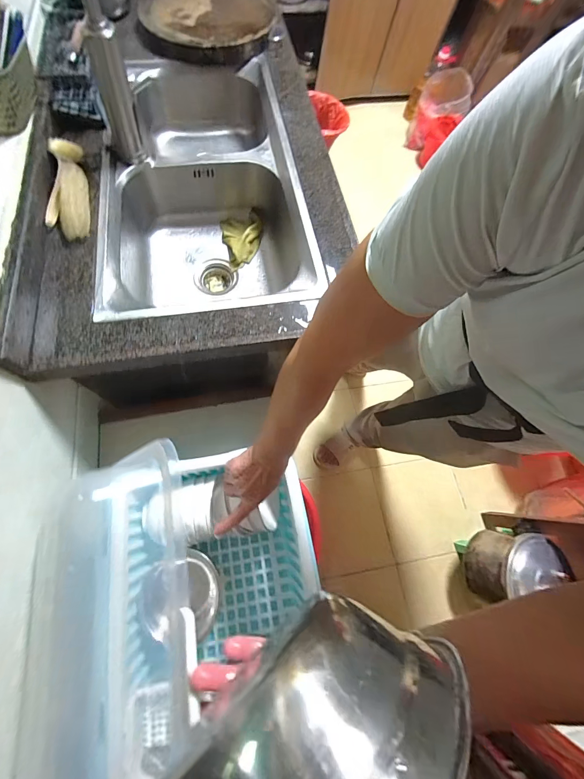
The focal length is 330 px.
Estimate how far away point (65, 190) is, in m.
0.596
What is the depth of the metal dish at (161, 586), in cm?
54.4
